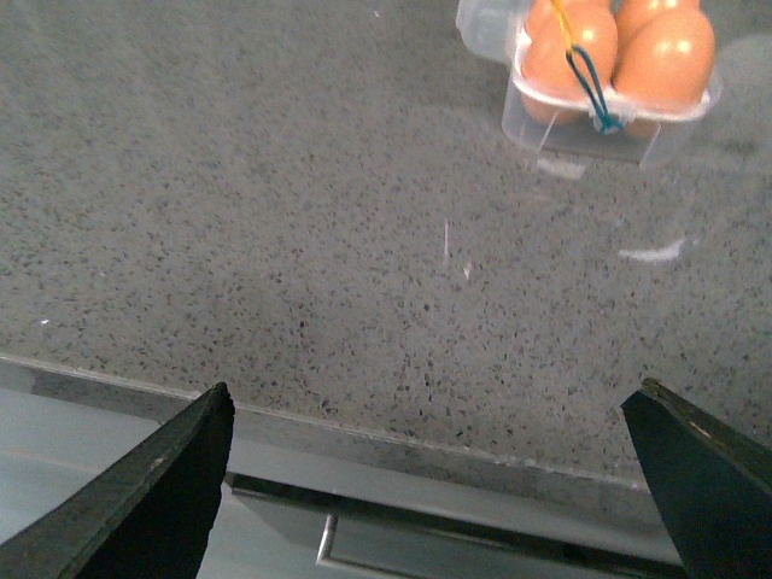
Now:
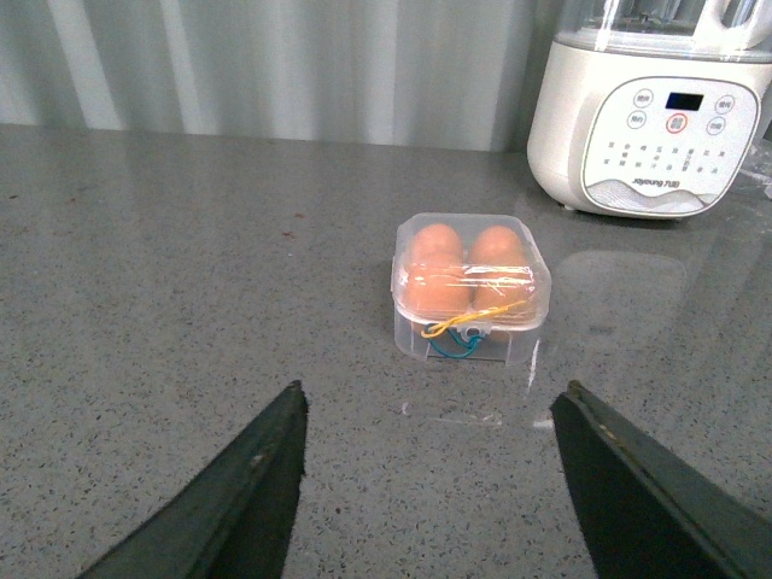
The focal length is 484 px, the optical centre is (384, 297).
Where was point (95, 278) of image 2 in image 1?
[153, 31]
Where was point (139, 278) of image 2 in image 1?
[201, 33]
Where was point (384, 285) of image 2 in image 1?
[492, 57]
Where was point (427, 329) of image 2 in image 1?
[549, 111]
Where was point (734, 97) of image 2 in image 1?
out of view
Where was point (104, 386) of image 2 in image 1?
[170, 153]
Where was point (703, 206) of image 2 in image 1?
out of view
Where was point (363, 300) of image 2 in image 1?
[465, 76]
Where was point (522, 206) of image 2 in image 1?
out of view
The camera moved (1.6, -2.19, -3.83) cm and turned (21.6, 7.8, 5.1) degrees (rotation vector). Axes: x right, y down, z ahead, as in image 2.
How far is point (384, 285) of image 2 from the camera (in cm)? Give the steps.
Same point in image 1: (492, 57)
Lens distortion: small
Without the rotation = (492, 57) rotated by (-21.6, -7.8, -5.1) degrees = (405, 254)
Disparity in y = 254 - 285 = -31 px
Pixels from centre = 254 - 297 = -43 px
Depth = (focal length * move down - pixels from centre * move ahead) / disparity = (484 * (-2.19) - (-43) * (-3.83)) / (-31) = (-1059.96 - 164.69) / (-31) = -1224.65 / (-31) = 39.5 cm
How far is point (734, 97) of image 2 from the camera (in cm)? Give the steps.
Same point in image 1: out of view, so can't triangulate
Depth by eye ~ 43.0 cm
